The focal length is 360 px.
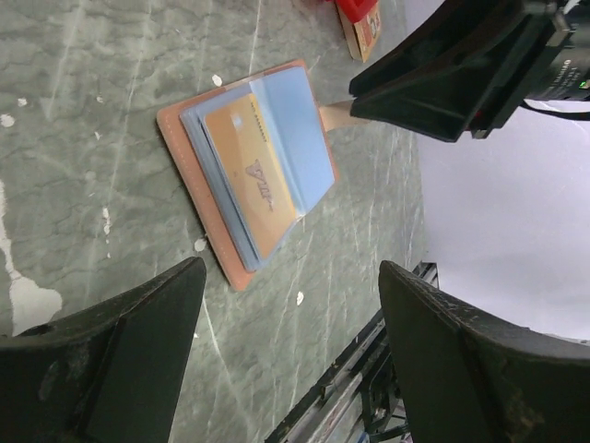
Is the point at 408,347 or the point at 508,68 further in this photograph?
the point at 508,68

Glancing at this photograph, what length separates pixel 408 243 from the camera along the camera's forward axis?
21.11 inches

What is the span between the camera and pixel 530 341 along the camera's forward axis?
7.1cm

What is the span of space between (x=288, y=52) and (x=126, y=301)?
23.6cm

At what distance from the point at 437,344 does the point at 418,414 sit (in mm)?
28

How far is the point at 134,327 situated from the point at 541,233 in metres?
0.659

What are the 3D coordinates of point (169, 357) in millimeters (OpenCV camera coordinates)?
(-38, 40, 109)

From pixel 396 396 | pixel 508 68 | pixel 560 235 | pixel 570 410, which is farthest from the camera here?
pixel 560 235

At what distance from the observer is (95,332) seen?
75 mm

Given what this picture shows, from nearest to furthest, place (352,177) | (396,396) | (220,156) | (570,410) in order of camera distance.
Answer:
1. (570,410)
2. (220,156)
3. (352,177)
4. (396,396)

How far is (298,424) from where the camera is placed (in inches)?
10.80

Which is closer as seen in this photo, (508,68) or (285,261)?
(508,68)

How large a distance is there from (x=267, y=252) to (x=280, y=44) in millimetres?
158

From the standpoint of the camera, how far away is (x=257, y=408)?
225 millimetres

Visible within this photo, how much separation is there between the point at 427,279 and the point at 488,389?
23.60 inches

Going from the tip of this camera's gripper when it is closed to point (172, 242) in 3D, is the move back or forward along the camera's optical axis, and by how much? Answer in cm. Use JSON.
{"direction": "forward", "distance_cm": 2.7}

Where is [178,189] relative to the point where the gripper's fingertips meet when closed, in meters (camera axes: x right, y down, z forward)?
(-0.059, -0.036, 0.031)

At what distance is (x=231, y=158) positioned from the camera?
192 millimetres

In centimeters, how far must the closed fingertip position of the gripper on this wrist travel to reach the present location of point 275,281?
10.0

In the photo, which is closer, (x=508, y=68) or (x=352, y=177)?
(x=508, y=68)

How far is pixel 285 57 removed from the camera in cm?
26.9

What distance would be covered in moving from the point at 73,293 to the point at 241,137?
0.370 feet

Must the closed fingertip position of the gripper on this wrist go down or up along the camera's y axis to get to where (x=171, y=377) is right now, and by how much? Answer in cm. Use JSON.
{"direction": "down", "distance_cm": 2.9}

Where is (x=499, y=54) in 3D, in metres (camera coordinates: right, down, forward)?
(0.118, -0.097, 0.205)

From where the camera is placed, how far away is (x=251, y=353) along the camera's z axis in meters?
0.222

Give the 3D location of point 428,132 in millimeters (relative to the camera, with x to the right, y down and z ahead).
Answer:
(98, -67, 263)

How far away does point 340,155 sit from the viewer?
0.345m
